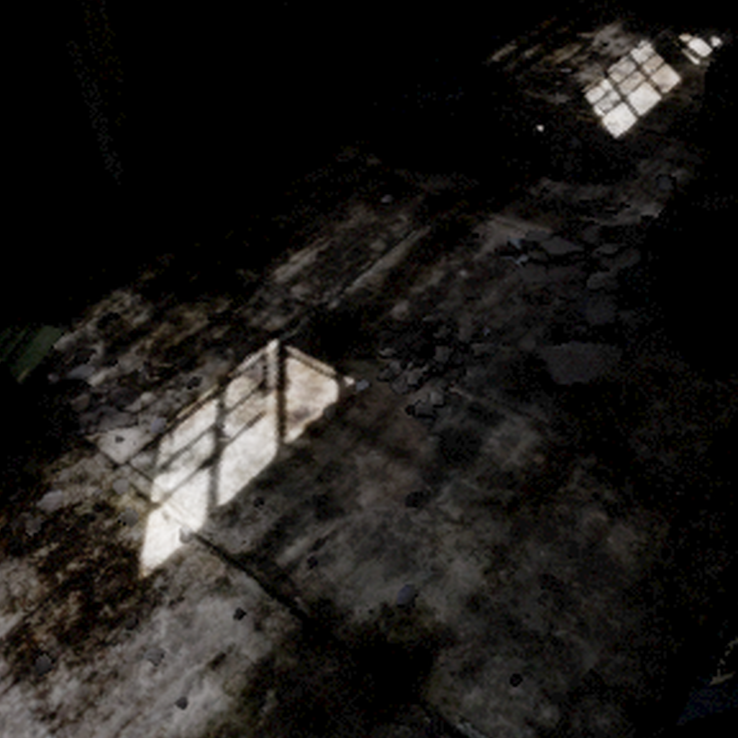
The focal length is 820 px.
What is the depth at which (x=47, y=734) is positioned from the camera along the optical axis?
6556 mm

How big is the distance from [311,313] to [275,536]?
3022 mm

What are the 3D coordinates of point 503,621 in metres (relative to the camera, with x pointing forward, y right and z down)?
(6.86, 1.09, 1.96)

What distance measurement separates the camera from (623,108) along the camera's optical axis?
12757 mm

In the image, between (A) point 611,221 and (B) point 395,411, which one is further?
(A) point 611,221

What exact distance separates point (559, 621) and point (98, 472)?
4.51 meters

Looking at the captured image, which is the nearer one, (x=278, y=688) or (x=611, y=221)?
(x=278, y=688)

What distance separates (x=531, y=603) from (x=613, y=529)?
104cm

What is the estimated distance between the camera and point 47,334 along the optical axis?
8.77m

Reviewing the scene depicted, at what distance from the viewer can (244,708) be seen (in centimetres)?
656

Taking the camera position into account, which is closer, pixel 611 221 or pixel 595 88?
pixel 611 221

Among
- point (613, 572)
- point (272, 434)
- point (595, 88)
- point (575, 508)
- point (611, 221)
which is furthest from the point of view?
point (595, 88)

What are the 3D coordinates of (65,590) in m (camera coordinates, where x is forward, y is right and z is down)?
(7.39, -2.57, 1.83)

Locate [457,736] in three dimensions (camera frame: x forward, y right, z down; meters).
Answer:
(6.29, 0.65, 2.58)

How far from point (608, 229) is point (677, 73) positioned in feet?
16.5

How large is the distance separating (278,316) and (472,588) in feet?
13.4

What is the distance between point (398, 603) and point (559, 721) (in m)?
1.48

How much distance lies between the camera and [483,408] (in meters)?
8.46

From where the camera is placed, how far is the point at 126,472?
8249 millimetres

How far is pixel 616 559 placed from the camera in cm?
716

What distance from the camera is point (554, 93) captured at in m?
13.3

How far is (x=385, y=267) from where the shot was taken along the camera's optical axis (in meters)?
10.2

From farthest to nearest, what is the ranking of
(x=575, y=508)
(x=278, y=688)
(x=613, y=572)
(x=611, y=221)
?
(x=611, y=221)
(x=575, y=508)
(x=613, y=572)
(x=278, y=688)
